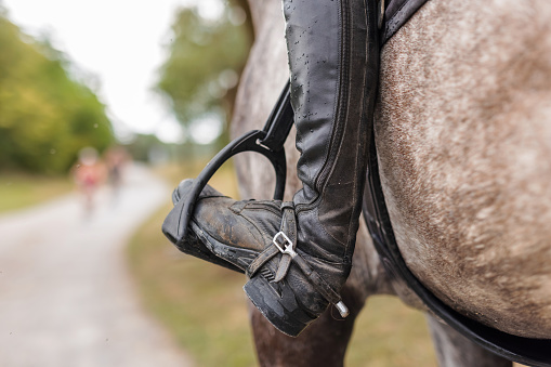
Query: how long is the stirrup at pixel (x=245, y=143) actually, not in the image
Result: That's around 17.1 centimeters.
